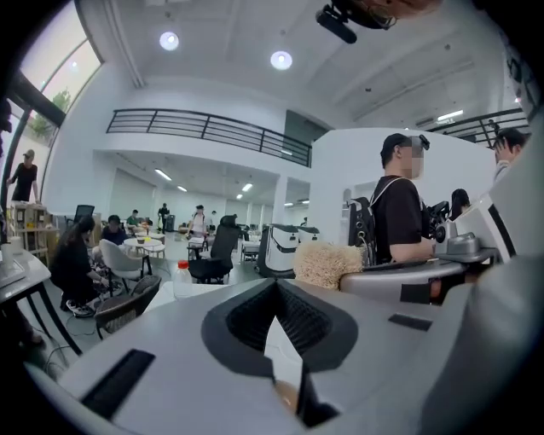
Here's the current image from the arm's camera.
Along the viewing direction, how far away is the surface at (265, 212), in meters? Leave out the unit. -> 6.484
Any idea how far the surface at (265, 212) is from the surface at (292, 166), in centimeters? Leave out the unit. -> 347.5
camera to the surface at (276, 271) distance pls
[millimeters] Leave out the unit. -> 2190
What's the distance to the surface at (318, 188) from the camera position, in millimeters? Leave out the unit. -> 3086
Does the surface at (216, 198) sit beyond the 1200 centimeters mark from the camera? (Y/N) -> N
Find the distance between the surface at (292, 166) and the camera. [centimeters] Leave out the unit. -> 332.4
